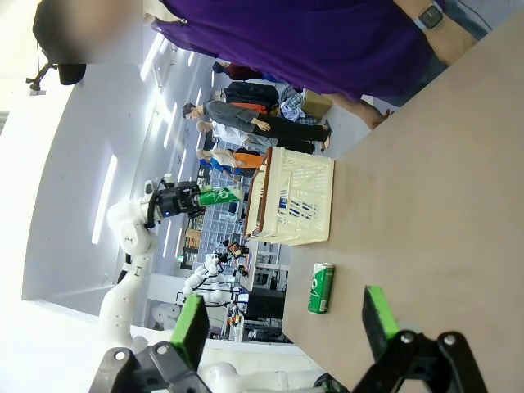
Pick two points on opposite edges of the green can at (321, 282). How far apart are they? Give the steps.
Physical span ≈ 13.6 cm
Opposite edges: (317, 313), (325, 262)
Span in the image = √((325 − 317)² + (313 − 262)²) = 52 px
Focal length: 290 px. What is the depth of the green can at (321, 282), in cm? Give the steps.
Distance = focal length × physical span ÷ span in the image = 290 × 13.6 ÷ 52 = 75.8 cm
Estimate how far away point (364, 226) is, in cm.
63.9
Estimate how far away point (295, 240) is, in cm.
92.2
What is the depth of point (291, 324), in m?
1.006
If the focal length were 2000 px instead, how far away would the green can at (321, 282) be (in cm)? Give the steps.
Distance = focal length × physical span ÷ span in the image = 2000 × 13.6 ÷ 52 = 523.1 cm
